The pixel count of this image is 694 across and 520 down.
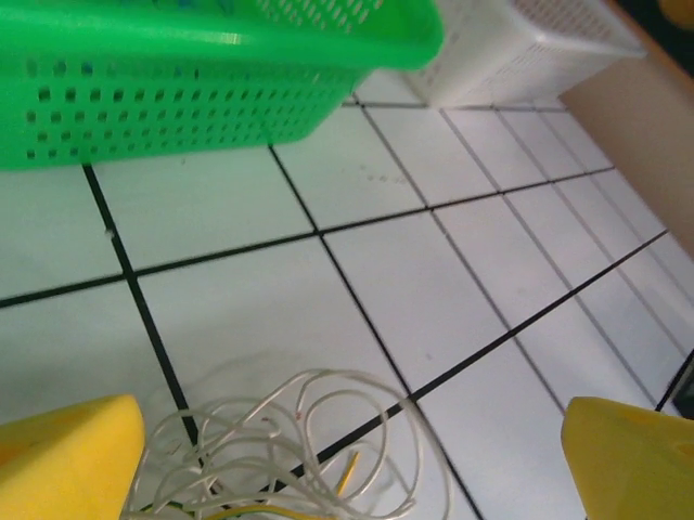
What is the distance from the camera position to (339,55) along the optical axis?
0.160m

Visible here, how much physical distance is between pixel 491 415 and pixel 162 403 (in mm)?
167

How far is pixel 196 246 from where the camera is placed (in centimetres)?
19.7

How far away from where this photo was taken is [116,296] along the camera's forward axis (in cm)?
16.8

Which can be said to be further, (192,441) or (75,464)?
(192,441)

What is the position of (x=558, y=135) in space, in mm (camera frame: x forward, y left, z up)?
(512, -257, 152)

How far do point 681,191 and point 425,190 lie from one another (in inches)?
17.72

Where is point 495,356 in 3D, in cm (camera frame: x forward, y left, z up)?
(25.6, -9.0, -5.7)

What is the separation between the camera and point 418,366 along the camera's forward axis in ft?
0.736

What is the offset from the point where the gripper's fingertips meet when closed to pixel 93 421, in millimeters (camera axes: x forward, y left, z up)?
(-16, 47, 5)

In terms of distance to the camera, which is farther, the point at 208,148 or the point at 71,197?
the point at 208,148

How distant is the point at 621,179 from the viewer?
1.780ft

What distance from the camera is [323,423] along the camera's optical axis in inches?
7.21

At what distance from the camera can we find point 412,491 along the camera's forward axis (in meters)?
0.185

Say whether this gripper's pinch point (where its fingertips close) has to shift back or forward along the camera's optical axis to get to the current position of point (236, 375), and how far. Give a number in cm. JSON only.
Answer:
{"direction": "forward", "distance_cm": 8.2}

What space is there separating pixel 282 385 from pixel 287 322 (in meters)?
0.030

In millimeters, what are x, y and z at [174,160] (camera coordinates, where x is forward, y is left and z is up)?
(216, 87, 51)

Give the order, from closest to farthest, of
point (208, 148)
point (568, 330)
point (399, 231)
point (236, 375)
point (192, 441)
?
point (192, 441), point (236, 375), point (208, 148), point (399, 231), point (568, 330)

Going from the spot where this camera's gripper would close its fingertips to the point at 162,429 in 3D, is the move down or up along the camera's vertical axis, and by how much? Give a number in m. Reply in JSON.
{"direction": "down", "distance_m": 0.026}

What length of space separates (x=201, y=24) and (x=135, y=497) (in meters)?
0.149

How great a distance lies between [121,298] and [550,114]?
54.4 centimetres

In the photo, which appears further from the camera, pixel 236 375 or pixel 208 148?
pixel 208 148

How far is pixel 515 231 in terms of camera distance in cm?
34.5

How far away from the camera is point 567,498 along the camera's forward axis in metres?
0.225

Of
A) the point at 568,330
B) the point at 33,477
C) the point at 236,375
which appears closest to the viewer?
the point at 33,477

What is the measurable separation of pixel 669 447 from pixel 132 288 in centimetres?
17.5

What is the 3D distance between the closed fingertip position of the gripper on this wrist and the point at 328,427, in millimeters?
97
